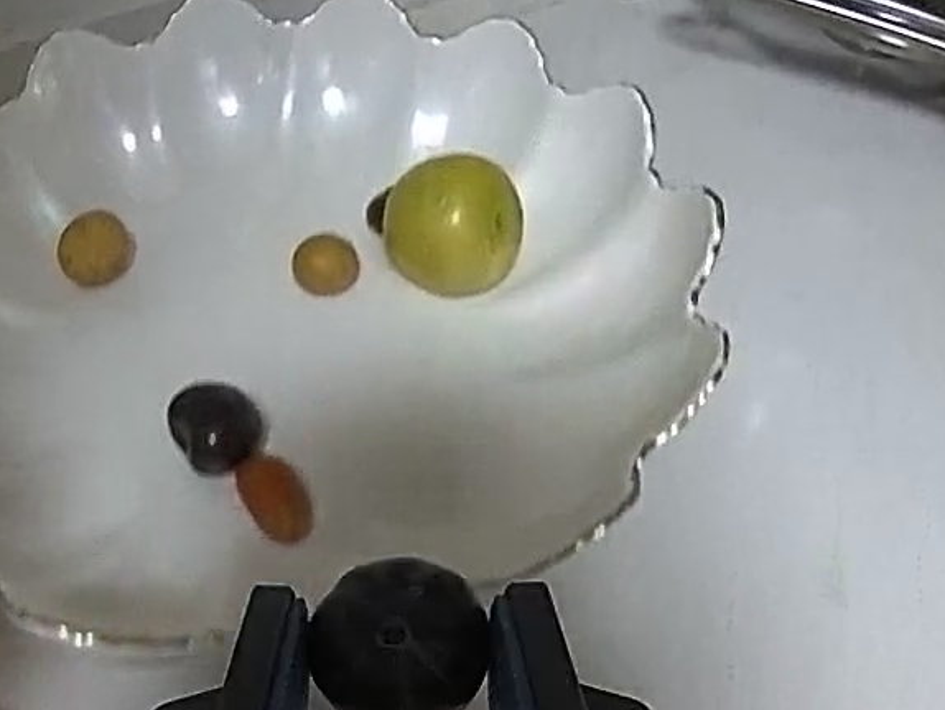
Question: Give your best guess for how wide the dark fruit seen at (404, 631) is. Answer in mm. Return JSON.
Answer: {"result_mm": 22}

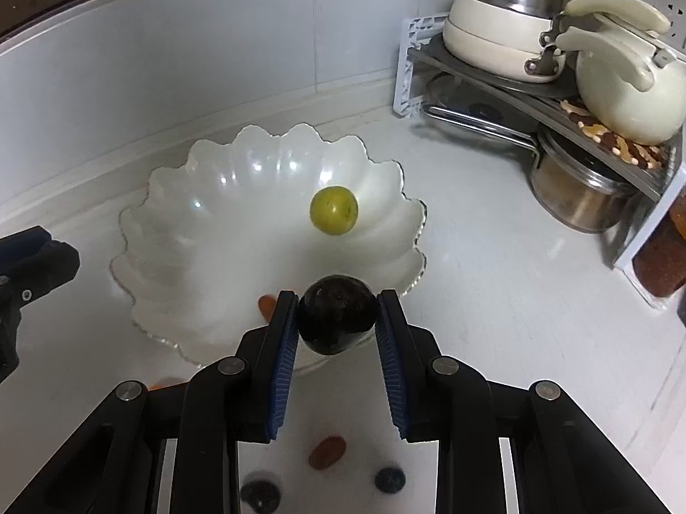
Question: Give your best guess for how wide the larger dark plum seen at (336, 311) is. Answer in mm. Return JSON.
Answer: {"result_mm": 28}

